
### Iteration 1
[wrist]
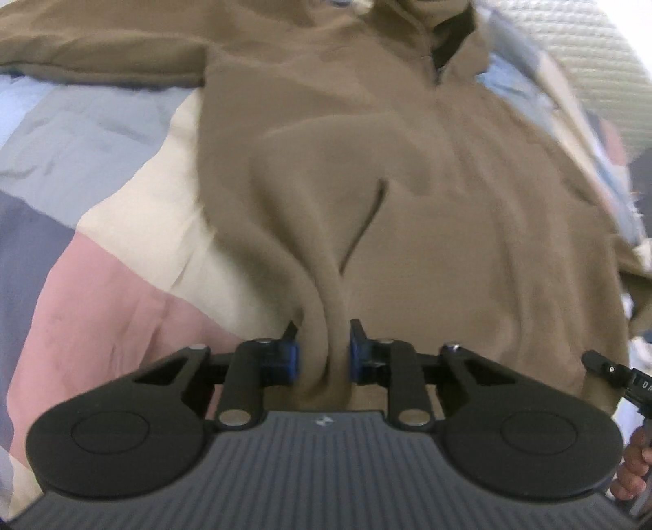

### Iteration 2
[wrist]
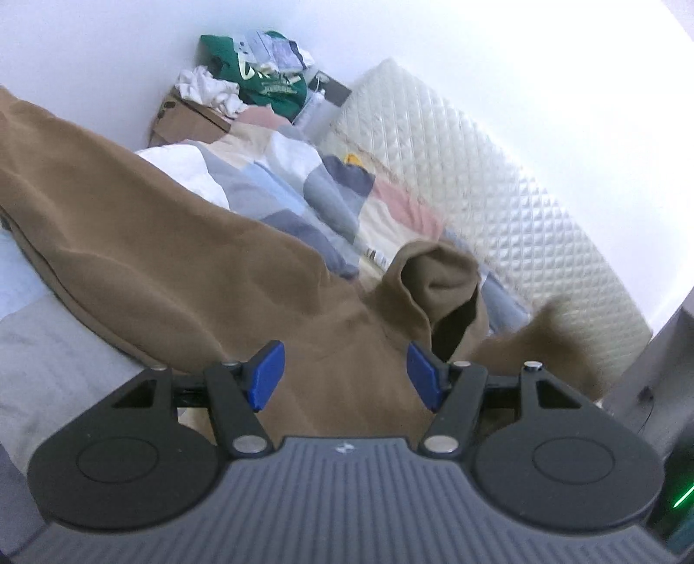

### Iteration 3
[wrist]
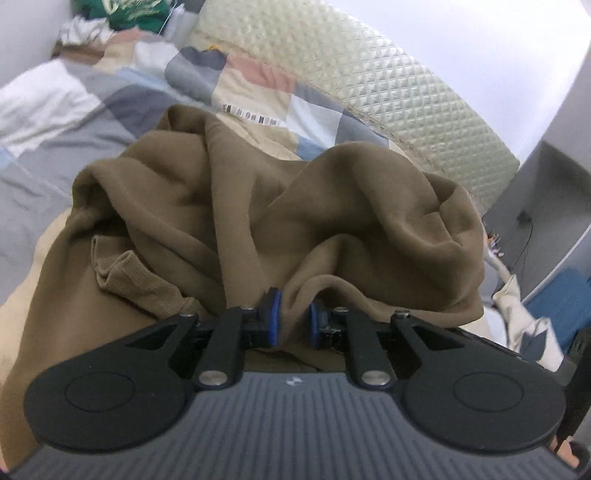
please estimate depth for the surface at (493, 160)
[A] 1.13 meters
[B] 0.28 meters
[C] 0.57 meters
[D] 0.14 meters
A
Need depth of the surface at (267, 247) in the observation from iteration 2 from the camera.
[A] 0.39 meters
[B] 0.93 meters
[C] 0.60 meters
A
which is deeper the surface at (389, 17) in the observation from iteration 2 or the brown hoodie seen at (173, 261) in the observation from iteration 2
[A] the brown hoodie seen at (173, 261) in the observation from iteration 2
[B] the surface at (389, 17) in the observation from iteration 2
B
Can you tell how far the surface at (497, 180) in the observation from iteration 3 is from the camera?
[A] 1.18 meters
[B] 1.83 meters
A
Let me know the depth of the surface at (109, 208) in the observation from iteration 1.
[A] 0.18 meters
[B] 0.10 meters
A
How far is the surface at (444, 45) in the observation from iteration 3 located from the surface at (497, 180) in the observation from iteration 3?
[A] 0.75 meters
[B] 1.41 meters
A
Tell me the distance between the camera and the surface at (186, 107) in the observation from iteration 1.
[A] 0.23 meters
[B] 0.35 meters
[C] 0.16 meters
A
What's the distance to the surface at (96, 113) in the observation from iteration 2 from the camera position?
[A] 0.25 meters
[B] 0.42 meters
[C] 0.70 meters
C
